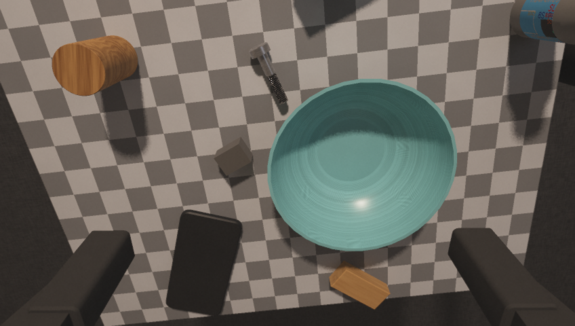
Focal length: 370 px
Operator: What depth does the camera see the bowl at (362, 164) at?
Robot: 386 mm
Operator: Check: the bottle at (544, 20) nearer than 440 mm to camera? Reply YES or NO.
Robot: YES
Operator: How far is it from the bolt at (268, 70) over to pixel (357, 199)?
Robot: 165 mm
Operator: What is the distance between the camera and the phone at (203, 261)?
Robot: 428 mm
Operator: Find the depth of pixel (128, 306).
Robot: 464 mm
